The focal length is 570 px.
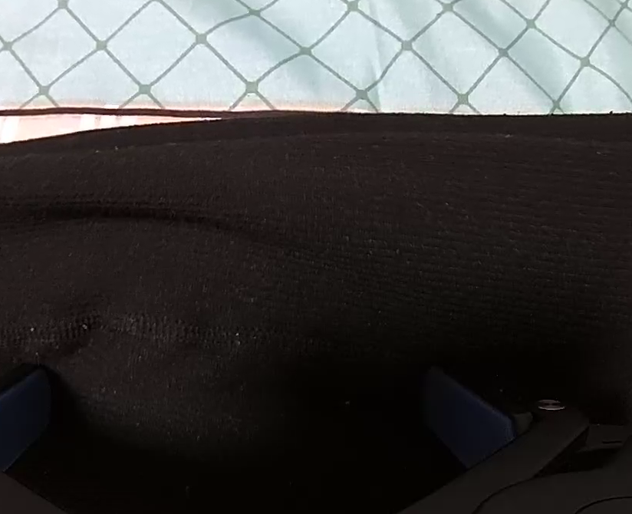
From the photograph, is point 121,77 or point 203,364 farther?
point 121,77

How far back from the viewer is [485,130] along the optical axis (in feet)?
0.563

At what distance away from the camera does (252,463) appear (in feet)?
0.448

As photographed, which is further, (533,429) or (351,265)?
(351,265)

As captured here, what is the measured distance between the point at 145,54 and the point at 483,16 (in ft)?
0.417

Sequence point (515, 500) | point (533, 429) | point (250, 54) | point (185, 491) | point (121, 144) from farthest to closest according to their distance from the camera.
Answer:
point (250, 54), point (121, 144), point (185, 491), point (533, 429), point (515, 500)

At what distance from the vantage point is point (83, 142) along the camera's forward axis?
0.527 feet

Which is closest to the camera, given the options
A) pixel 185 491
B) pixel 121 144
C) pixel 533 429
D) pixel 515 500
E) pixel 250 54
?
pixel 515 500

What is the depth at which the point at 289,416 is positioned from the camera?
14.0 cm

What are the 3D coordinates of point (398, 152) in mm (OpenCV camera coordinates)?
(24, -30, 162)

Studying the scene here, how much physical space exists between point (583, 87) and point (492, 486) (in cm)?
16.5

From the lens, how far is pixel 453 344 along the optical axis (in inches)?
5.78

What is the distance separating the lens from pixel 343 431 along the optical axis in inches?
5.53

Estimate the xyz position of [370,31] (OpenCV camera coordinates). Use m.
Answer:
(0.021, -0.080, 0.194)

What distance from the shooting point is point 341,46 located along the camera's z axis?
0.192m

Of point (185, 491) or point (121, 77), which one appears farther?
point (121, 77)

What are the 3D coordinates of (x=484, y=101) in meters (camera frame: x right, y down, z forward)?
(0.059, -0.052, 0.187)

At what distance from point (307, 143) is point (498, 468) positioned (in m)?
0.107

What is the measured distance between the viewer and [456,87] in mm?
188

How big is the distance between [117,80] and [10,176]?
0.182 ft

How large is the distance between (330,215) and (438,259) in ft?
0.101

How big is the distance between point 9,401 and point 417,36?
0.173 metres

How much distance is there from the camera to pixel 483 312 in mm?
148
